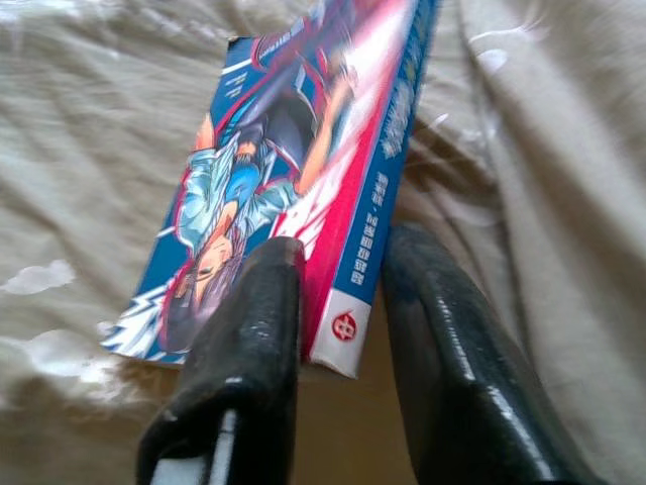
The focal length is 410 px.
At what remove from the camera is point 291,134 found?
171 mm

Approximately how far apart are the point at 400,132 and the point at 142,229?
14.2 cm

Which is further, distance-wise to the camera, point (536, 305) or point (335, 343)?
point (536, 305)

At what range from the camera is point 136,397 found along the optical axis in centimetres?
16.6

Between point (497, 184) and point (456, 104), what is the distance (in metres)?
0.06

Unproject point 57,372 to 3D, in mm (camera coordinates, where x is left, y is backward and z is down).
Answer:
(108, -168, 56)

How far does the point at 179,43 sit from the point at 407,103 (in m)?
0.18

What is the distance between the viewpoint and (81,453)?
16.4cm

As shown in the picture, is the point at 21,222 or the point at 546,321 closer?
the point at 546,321

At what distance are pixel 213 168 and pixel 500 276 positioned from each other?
0.15 meters

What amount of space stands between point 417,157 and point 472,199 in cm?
3.7

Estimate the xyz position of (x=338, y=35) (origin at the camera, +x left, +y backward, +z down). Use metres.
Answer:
(-0.009, -0.173, -0.087)

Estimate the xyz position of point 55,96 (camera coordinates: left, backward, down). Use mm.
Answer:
(144, -223, -78)

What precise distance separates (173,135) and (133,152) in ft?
0.07

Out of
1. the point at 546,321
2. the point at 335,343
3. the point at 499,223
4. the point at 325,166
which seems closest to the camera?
the point at 335,343

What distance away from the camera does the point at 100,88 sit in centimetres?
22.6

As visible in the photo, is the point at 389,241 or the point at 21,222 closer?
the point at 389,241

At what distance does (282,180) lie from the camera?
0.529 feet

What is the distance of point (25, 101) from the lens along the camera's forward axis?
0.726 ft

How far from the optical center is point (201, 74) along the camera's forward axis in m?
0.24

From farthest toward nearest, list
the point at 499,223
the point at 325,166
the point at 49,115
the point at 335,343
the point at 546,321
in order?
the point at 49,115, the point at 499,223, the point at 546,321, the point at 325,166, the point at 335,343

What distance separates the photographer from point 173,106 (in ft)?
0.74

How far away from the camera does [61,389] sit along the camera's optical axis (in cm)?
16.6
